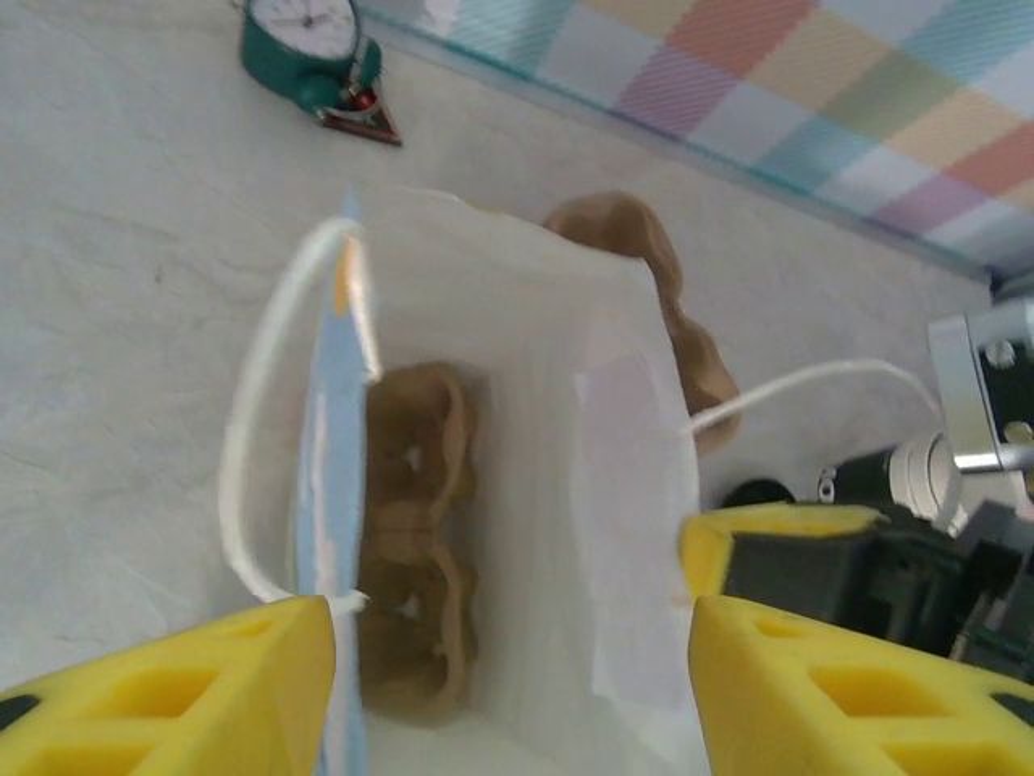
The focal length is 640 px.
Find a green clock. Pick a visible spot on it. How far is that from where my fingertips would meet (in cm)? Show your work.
Where the fingertips would meet: at (513, 630), depth ≈ 9.3 cm
Green clock: at (299, 44), depth ≈ 45.6 cm
Forward = object depth - fingertip depth = 45.6 - 9.3 = 36.3 cm
Right of the fingertips ≈ -15.2 cm
Down from the fingertips ≈ -28.6 cm
Total distance = √(forward² + right² + down²) = √(36.3² + (-15.2)² + (-28.6)²) = 48.6 cm
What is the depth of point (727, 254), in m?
0.635
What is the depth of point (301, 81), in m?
0.465
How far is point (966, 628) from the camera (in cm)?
14.0
